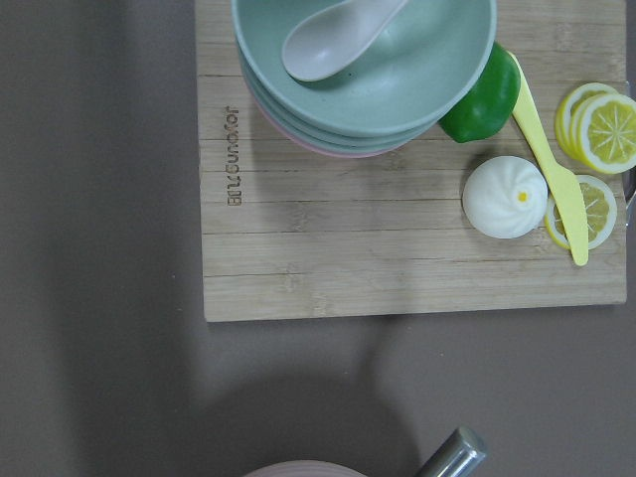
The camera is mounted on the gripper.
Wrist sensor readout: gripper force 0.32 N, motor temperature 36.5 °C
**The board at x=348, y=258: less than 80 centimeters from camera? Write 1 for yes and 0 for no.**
1

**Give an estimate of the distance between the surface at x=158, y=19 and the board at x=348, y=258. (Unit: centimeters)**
approximately 22.4 centimeters

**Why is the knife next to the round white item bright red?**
The knife isn't red; it's pale yellow.

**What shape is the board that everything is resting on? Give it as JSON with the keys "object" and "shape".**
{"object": "board", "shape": "rectangular"}

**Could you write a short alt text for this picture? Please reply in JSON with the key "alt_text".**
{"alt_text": "Top-down view of a wooden board on a grey surface, holding stacked bowls with a spoon, a green pepper, a yellow knife, lemon slices and a white swirled bun."}

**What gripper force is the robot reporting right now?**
The gripper force reading is 0.32 N.

